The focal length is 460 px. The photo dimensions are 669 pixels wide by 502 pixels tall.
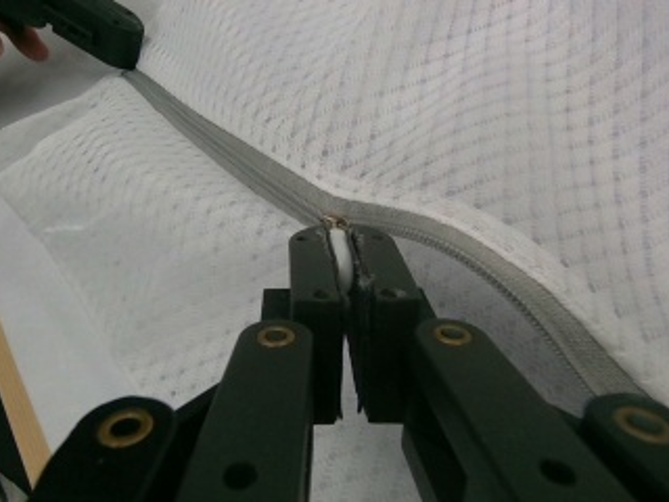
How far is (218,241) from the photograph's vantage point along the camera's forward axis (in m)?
0.161

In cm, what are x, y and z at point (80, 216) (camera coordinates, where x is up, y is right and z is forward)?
(1.5, -11.2, 19.4)

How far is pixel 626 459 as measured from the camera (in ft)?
0.170

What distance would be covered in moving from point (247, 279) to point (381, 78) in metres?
0.084

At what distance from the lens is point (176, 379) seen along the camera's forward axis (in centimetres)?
13.6

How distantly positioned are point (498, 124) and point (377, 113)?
1.57 inches

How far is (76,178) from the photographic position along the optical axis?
19.6 cm

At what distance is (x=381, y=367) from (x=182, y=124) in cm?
16.6

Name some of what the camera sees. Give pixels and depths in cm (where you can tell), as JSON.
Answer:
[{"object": "zipper", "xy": [245, 166], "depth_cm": 17.3}, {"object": "mesh", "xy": [515, 134]}]

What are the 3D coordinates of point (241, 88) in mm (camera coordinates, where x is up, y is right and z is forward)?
(67, -39, 186)

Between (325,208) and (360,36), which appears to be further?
(360,36)

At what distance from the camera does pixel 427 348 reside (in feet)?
0.219

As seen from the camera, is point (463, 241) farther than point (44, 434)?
No

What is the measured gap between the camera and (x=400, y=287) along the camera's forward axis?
78 millimetres

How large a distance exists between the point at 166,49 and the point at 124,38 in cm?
2.0

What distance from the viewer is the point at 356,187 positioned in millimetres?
135

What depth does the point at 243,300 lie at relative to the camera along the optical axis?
13.8 cm

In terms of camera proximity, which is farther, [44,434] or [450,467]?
[44,434]
